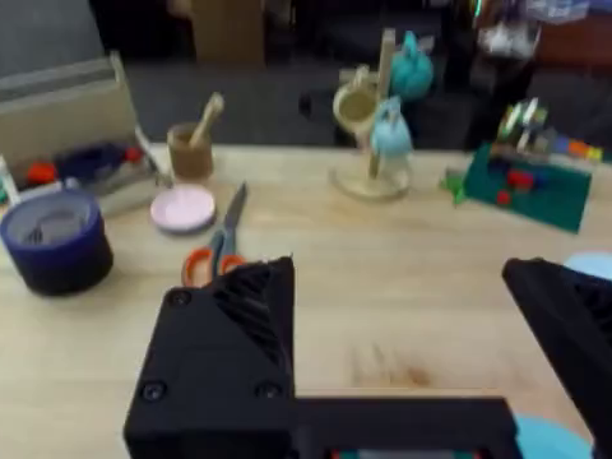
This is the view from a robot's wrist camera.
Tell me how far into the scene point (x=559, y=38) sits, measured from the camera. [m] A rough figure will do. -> 1.50
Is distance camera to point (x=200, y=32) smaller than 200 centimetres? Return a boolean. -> False
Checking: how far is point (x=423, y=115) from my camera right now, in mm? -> 2494
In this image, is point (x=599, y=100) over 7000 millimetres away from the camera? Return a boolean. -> False
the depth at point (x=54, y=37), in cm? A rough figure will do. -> 348
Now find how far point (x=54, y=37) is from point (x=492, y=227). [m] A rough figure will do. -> 3.87
